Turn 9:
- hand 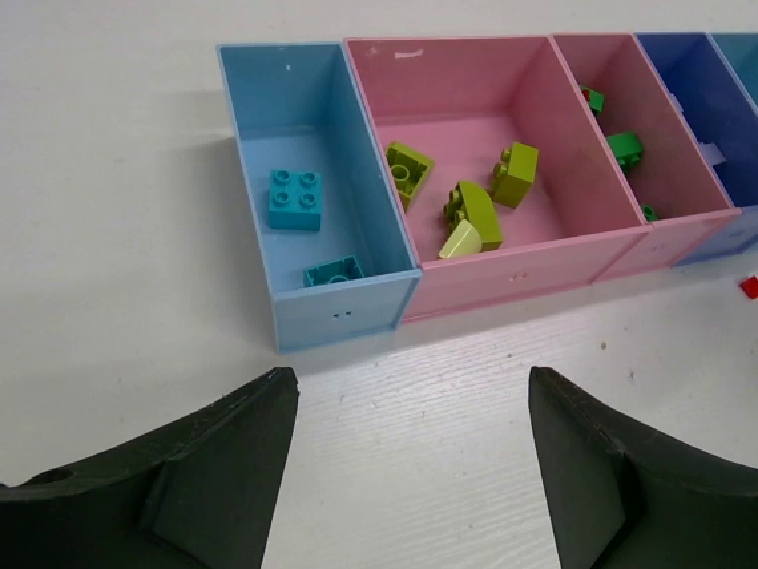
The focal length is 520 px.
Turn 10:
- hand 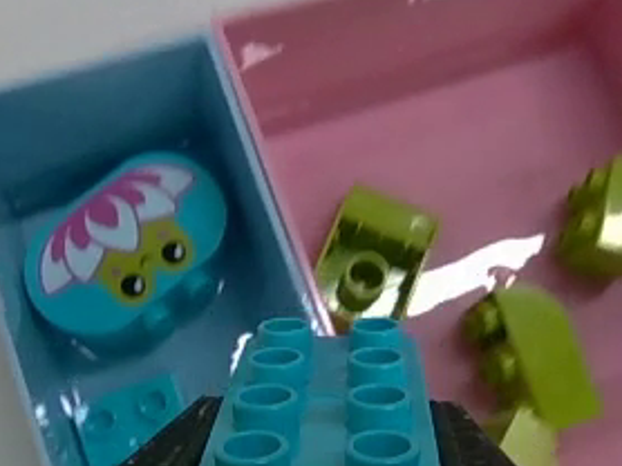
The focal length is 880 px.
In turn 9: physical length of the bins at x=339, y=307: 17.7cm
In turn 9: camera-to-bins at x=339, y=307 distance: 26.3cm
